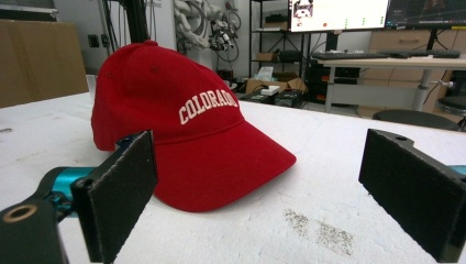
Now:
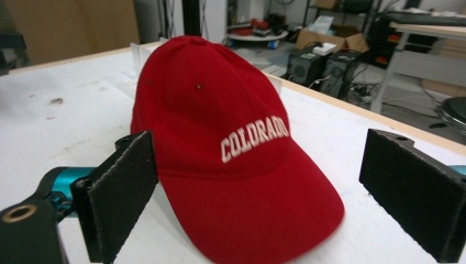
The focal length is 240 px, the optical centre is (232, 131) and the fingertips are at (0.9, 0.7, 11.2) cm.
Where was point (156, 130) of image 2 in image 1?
[117, 110]
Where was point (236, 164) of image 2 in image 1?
[194, 124]
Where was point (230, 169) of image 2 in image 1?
[189, 131]
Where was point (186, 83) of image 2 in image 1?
[142, 69]
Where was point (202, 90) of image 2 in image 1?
[157, 71]
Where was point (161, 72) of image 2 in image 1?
[118, 67]
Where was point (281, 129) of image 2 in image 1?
[231, 101]
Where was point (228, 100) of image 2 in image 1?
[181, 76]
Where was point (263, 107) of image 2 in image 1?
[212, 82]
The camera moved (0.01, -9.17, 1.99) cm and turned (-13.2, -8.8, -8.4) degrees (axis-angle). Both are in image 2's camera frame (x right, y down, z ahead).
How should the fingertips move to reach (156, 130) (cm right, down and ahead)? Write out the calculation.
In image 1: (117, 110)
Lens distortion: small
With the camera's turn undone = (117, 110) rotated by (13.2, 8.8, 8.4) degrees = (163, 41)
Disparity in y = 41 - 130 = -89 px
Pixels from centre = 41 - 131 = -90 px
Depth = (focal length · move down - pixels from centre · move ahead) / disparity = (240 · (-9.17) - (-90) · 1.99) / (-89) = (-2200.8 - (-179.1)) / (-89) = -2021.7 / (-89) = 22.7 cm
Right of the camera = (x - centre x) · depth / focal length = (156 - 232) · 22.7 / 240 = -7.2 cm
Down from the camera = (y - centre y) · depth / focal length = (130 - 131) · 22.7 / 240 = -0.1 cm
From the fingertips = (right, down, depth) - fingertips = (-7.2, -0.1, 22.7) - (0.9, 0.7, 11.2) = (-8.1, -0.8, 11.5) cm
Between the fingers? no
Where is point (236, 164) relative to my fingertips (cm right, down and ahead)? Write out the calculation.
In image 1: (194, 124)
Lens distortion: small
With the camera's turn undone = (194, 124) rotated by (13.2, 8.8, 8.4) degrees = (236, 65)
Disparity in y = 65 - 164 = -99 px
Pixels from centre = 65 - 131 = -66 px
Depth = (focal length · move down - pixels from centre · move ahead) / disparity = (240 · (-9.17) - (-66) · 1.99) / (-99) = (-2200.8 - (-131.34)) / (-99) = -2069.46 / (-99) = 20.9 cm
Right of the camera = (x - centre x) · depth / focal length = (236 - 232) · 20.9 / 240 = 0.3 cm
Down from the camera = (y - centre y) · depth / focal length = (164 - 131) · 20.9 / 240 = 2.9 cm
From the fingertips = (right, down, depth) - fingertips = (0.3, 2.9, 20.9) - (0.9, 0.7, 11.2) = (-0.6, 2.2, 9.7) cm
Between the fingers? no
